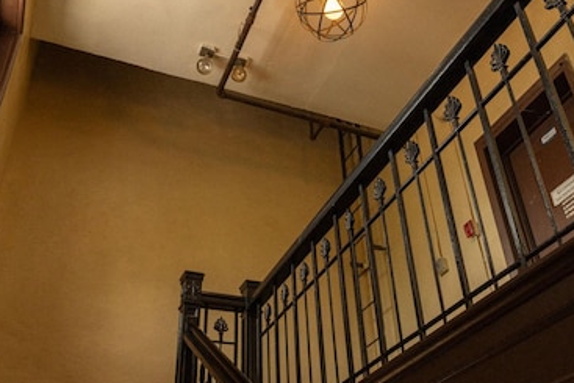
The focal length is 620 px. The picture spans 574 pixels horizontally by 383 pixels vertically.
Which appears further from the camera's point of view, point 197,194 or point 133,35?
point 197,194

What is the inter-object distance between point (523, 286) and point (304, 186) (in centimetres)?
471

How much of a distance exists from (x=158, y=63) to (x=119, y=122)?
3.22 ft

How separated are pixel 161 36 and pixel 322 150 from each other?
238cm

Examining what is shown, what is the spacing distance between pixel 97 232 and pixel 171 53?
4.90 ft

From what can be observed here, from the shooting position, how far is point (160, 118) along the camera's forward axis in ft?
19.0

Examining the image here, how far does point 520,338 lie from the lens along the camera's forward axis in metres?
1.36

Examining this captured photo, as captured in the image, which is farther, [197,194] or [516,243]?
[197,194]

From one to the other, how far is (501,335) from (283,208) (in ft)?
14.5

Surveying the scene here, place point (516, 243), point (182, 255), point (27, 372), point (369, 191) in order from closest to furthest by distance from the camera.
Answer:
point (516, 243)
point (27, 372)
point (182, 255)
point (369, 191)

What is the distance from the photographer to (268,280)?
10.0 feet

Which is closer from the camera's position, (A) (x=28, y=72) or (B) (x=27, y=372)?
(B) (x=27, y=372)

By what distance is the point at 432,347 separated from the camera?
163 cm

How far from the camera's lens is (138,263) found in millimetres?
4920

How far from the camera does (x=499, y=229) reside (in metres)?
4.16

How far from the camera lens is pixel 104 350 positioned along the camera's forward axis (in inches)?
175

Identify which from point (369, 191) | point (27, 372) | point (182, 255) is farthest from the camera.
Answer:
point (369, 191)

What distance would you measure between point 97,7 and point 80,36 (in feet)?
1.12

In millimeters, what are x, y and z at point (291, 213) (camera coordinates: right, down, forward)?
(50, 208, 5791)

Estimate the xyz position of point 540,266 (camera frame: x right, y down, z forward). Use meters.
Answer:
(0.55, 0.16, 1.31)

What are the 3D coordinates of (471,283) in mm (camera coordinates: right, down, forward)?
(1257, 628, 4110)

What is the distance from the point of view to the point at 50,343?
4329mm

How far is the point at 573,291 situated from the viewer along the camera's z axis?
48.9 inches
